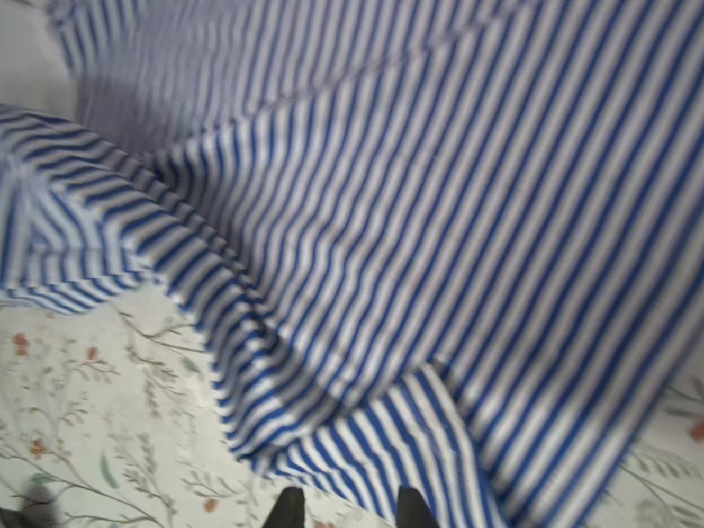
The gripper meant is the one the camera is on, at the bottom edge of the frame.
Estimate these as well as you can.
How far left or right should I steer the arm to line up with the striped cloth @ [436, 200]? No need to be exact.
right by 4 centimetres
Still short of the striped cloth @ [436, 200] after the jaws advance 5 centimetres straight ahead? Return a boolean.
true
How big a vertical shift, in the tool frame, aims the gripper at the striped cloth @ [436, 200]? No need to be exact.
up by 5 centimetres
